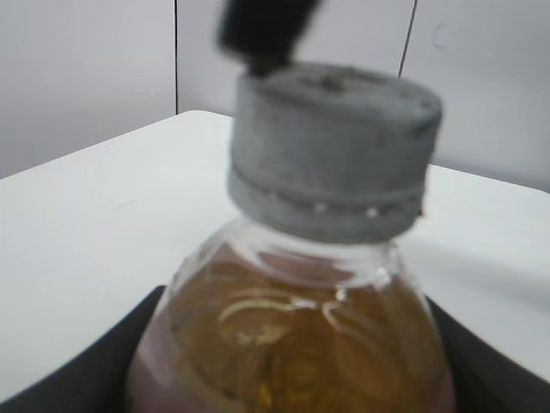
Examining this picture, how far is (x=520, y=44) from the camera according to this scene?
0.465 metres

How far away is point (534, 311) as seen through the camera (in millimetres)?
298

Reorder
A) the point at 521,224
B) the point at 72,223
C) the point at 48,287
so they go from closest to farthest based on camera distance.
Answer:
1. the point at 48,287
2. the point at 72,223
3. the point at 521,224

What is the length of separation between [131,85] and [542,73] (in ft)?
1.664

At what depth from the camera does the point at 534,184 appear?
0.509m

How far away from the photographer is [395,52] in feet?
1.697

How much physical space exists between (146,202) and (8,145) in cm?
22.4

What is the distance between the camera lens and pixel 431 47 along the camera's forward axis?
50.6 centimetres

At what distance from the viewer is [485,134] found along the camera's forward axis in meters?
0.513

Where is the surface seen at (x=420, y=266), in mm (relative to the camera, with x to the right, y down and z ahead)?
(114, 58, 331)

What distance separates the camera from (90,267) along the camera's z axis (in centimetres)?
29.1

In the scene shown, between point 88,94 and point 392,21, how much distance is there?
1.266ft

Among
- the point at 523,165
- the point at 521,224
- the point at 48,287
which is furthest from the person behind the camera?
the point at 523,165

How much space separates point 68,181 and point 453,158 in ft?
1.453

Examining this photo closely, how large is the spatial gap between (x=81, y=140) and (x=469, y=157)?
0.496 m

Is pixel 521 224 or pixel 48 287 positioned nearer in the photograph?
pixel 48 287

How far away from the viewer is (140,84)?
60.3cm

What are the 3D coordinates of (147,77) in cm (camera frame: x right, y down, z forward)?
(-18.3, -16.4, 60.9)

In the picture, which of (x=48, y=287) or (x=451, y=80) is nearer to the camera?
(x=48, y=287)

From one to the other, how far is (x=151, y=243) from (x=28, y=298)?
8.8cm

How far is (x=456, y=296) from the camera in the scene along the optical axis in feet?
0.993

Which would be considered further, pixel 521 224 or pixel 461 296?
pixel 521 224

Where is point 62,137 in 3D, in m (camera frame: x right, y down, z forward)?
(-0.265, -0.069, 0.530)
